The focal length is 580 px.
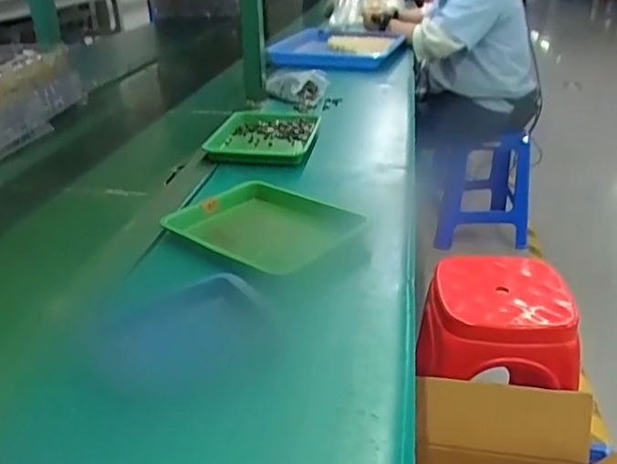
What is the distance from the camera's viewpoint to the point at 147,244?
670mm

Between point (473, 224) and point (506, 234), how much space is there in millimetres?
167

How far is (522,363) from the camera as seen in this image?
1.100m

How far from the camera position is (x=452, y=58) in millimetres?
1861

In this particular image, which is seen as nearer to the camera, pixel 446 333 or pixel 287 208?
pixel 287 208

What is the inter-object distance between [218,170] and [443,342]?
54.2 cm

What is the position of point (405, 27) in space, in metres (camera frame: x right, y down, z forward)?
(0.313, -0.657, 1.858)

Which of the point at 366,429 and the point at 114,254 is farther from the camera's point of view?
the point at 114,254

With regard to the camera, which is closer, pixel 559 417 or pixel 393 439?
pixel 393 439

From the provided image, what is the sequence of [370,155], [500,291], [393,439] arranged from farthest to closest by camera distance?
1. [500,291]
2. [370,155]
3. [393,439]

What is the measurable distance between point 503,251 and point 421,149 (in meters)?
0.541

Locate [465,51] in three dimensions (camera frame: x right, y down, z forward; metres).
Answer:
(0.503, -0.580, 1.855)

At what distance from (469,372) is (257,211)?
23.14 inches

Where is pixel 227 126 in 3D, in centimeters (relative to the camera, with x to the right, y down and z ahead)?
(-14.2, -18.6, 101.6)

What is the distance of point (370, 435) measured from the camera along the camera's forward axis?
0.418 metres

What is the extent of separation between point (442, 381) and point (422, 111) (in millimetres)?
1399

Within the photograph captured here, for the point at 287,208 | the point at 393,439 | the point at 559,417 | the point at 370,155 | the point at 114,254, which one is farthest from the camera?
the point at 559,417

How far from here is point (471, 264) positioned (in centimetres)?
126.8

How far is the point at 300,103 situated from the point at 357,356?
2.547ft

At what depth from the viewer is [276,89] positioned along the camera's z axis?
1213 millimetres

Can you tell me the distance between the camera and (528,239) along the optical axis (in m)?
2.335

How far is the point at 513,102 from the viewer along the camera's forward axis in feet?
6.410

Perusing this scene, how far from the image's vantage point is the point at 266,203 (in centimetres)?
76.4
